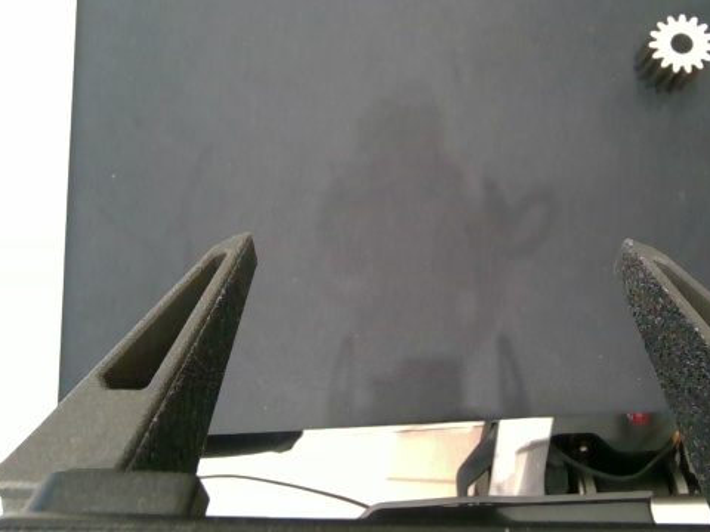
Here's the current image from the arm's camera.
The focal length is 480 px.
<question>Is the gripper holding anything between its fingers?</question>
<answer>No, it's empty.</answer>
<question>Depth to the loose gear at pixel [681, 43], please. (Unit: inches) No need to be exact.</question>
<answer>roughly 12 in</answer>
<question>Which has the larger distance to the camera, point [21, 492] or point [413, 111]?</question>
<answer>point [413, 111]</answer>
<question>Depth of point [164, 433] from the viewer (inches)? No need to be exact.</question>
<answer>roughly 3 in</answer>
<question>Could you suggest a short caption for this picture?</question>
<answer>Open gripper over a dark tabletop with a gear</answer>
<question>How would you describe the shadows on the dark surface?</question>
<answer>They are faint and soft-edged, showing only as slightly darker patches near the middle.</answer>
